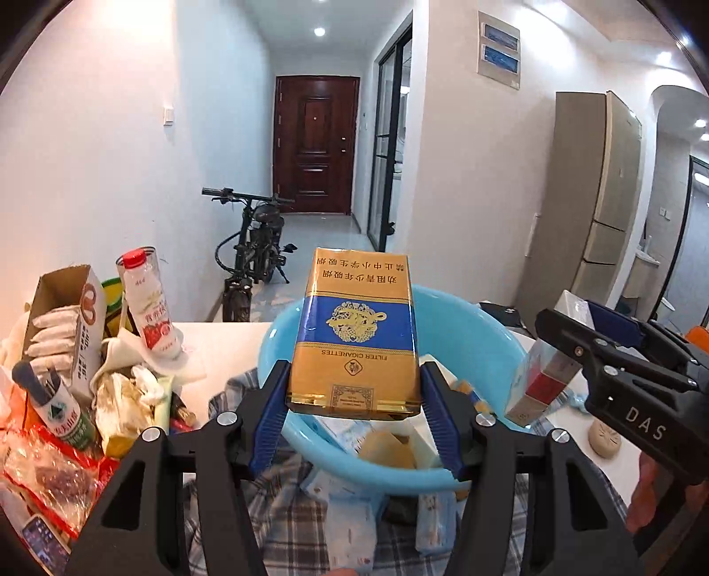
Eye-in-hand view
Q: The spot at pixel column 326, row 404 from the spot at pixel column 374, row 234, distance?
[1] 12217 millimetres [2] 5988 millimetres [3] 2935 millimetres
A: [3] 2935 millimetres
Q: please estimate depth for the spot at pixel column 480, row 219
[1] 808 millimetres [2] 1512 millimetres [3] 432 millimetres
A: [2] 1512 millimetres
Q: Tell me how far into the scene the spot at pixel column 393, row 369 sits, measured from the camera.
[1] 108 millimetres [2] 326 millimetres [3] 188 millimetres [4] 62 millimetres
A: [1] 108 millimetres
Q: Could you estimate how far the spot at pixel column 212, row 404 is from the camera?
[1] 299 millimetres [2] 162 millimetres [3] 553 millimetres
A: [1] 299 millimetres
